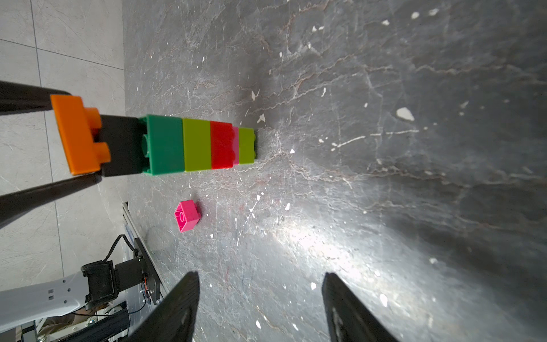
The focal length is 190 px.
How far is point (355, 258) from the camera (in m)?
0.130
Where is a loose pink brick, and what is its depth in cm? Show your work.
Position in the image: (187, 214)
Edges: (183, 201), (192, 229)
Span in the image = √((192 − 183)² + (229 − 201)²) = 29 px
Physical span ≈ 4.0 cm
Distance = focal length × physical span / span in the image = 190 × 4.0 / 29 = 26.2 cm
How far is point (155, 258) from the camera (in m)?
0.464
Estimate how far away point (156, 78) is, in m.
0.373
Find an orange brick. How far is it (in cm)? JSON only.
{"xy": [74, 133], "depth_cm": 8.8}
